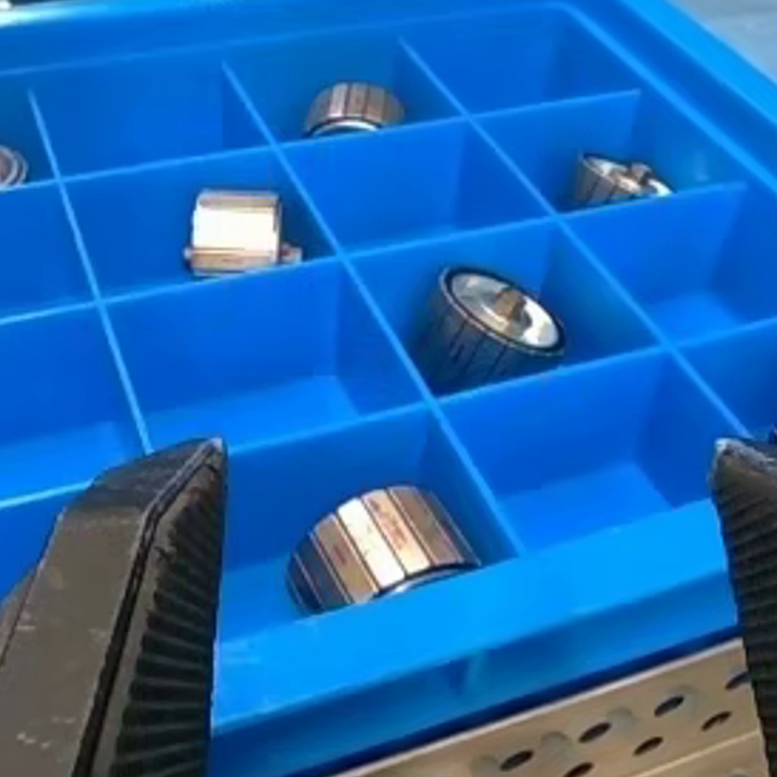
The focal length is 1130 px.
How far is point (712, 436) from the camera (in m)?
0.228
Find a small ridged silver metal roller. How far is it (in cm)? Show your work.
Location: (394, 539)
Endpoints: (287, 574), (452, 519)
Size in the image = √((452 - 287)² + (574 - 519)²) = 174 px
Physical size ≈ 3.1 cm
Distance from the camera = focal length · physical size / size in the image = 1130 · 3.1 / 174 = 20.1 cm
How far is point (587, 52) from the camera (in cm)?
33.8
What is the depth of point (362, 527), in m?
0.197
